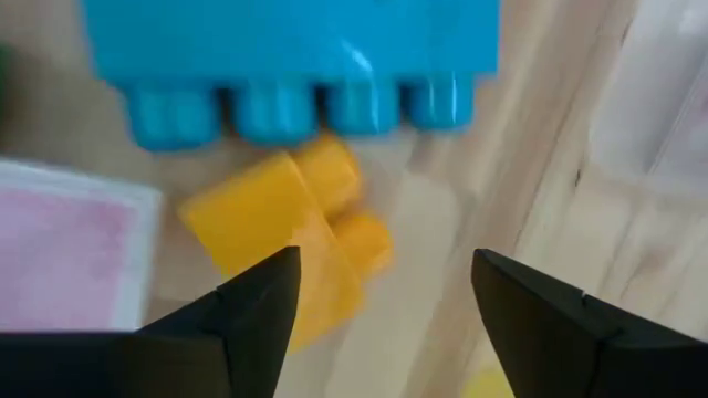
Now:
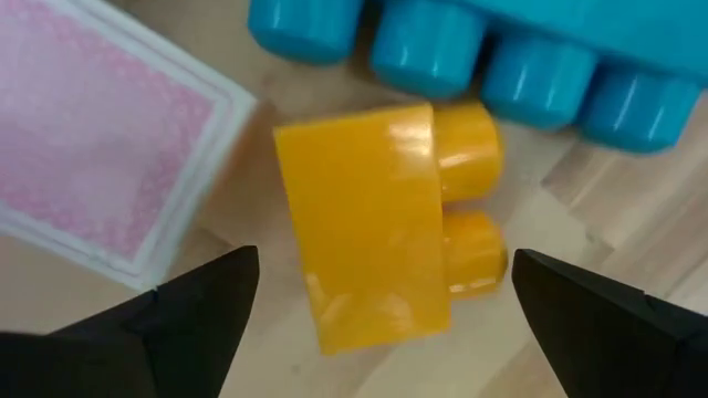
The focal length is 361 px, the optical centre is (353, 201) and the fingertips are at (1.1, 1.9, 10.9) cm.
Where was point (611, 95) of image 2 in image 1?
[418, 100]
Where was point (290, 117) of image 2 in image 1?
[191, 194]
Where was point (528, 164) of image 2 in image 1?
[389, 159]
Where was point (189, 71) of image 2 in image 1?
[98, 191]
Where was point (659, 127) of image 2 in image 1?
[457, 111]
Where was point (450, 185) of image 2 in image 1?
[328, 204]
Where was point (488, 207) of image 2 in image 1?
[371, 201]
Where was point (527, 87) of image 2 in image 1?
[356, 114]
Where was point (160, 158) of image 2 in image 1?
[100, 260]
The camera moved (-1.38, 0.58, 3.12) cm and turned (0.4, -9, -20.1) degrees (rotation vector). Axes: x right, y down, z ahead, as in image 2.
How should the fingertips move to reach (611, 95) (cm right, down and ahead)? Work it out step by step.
In image 1: (418, 100)
Lens distortion: small
Corrected for the turn = (418, 100) rotated by (-0.4, 9, 20.1) degrees = (510, 138)
Shift in x = 510 - 611 = -101 px
Pixels from centre = 510 - 353 = 157 px
Depth = (focal length × move right - pixels from centre × move ahead) / shift = (361 × (-1.38) - 157 × 3.12) / (-101) = (-498.18 - 489.84) / (-101) = -988.02 / (-101) = 9.8 cm
Right of the camera = (x - centre x) × depth / focal length = (611 - 353) × 9.8 / 361 = 7.0 cm
Down from the camera = (y - centre y) × depth / focal length = (95 - 201) × 9.8 / 361 = -2.9 cm
From the fingertips = (right, down, depth) - fingertips = (7.0, -2.9, 9.8) - (1.1, 1.9, 10.9) = (5.9, -4.8, -1.1) cm
Between the fingers? no
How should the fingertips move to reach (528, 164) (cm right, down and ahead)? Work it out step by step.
In image 1: (389, 159)
Lens distortion: small
Corrected for the turn = (389, 159) rotated by (-0.4, 9, 20.1) degrees = (459, 186)
Shift in x = 459 - 528 = -69 px
Pixels from centre = 459 - 353 = 106 px
Depth = (focal length × move right - pixels from centre × move ahead) / shift = (361 × (-1.38) - 106 × 3.12) / (-69) = (-498.18 - 330.72) / (-69) = -828.9 / (-69) = 12.0 cm
Right of the camera = (x - centre x) × depth / focal length = (528 - 353) × 12.0 / 361 = 5.8 cm
Down from the camera = (y - centre y) × depth / focal length = (164 - 201) × 12.0 / 361 = -1.2 cm
From the fingertips = (right, down, depth) - fingertips = (5.8, -1.2, 12.0) - (1.1, 1.9, 10.9) = (4.7, -3.1, 1.1) cm
Between the fingers? no
